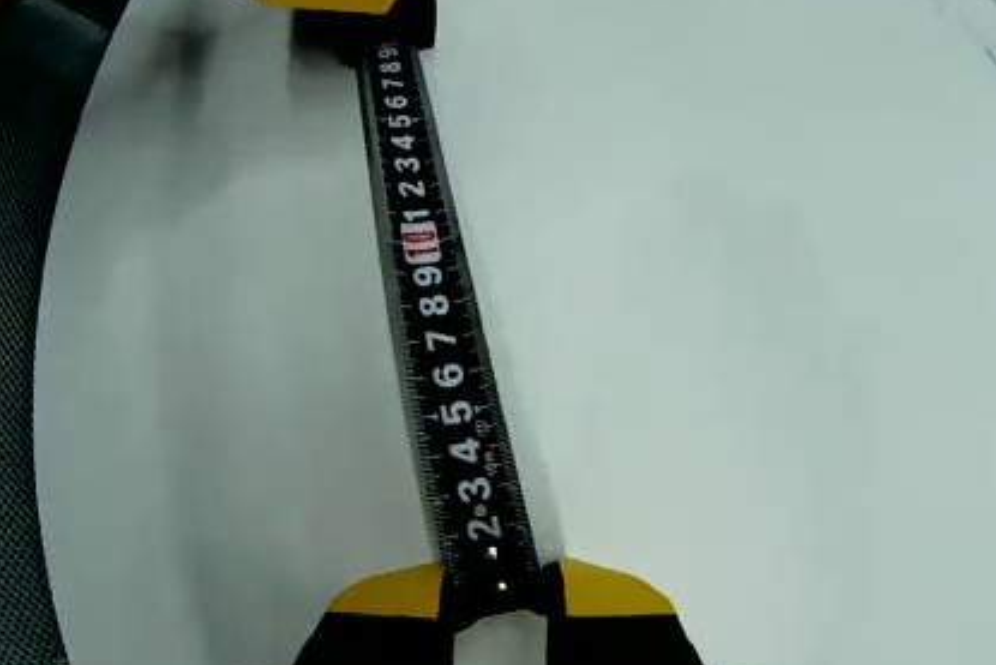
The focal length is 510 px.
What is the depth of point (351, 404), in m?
0.137
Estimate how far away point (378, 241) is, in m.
0.150
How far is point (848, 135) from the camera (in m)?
0.160
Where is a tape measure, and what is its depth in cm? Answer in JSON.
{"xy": [474, 493], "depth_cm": 10.9}
